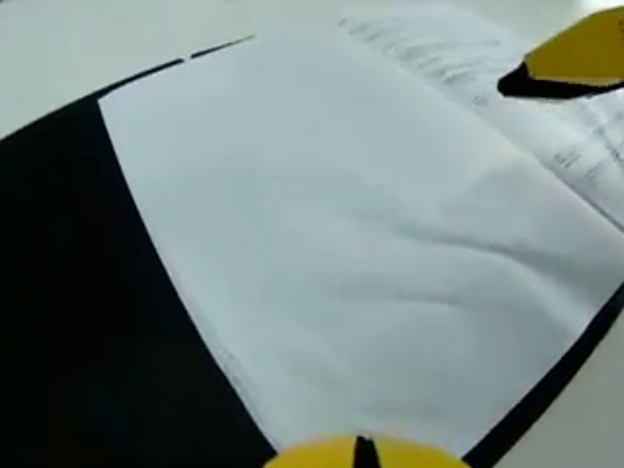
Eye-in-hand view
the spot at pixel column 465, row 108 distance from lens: 23.2 centimeters
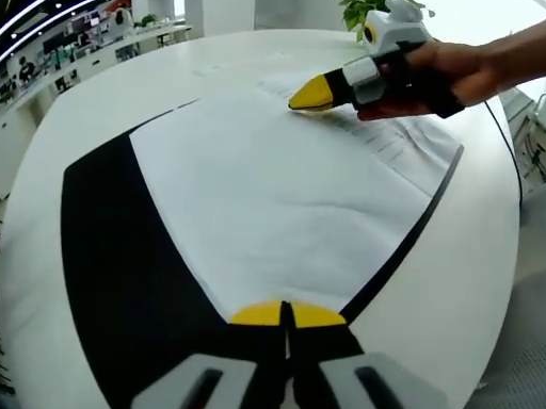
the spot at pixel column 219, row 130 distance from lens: 23.2 centimeters
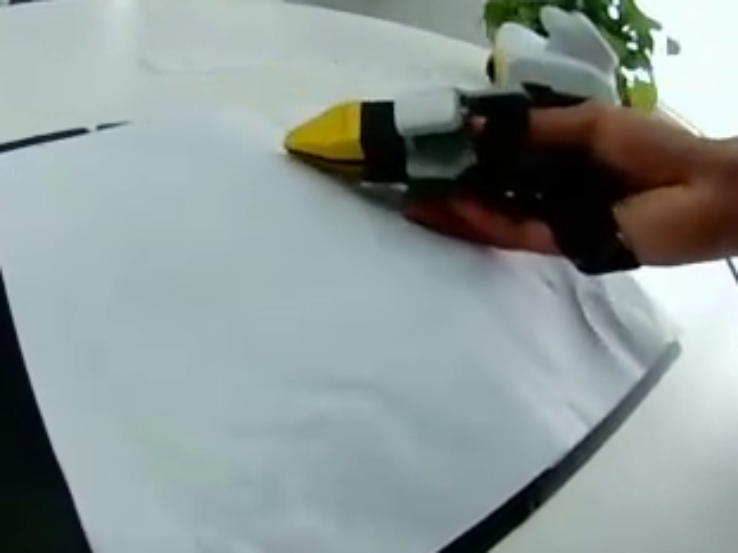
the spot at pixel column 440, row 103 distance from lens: 22.9 centimeters
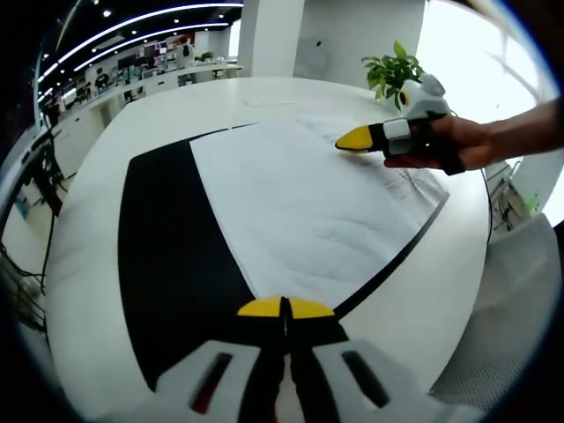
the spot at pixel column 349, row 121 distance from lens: 38.1 centimeters
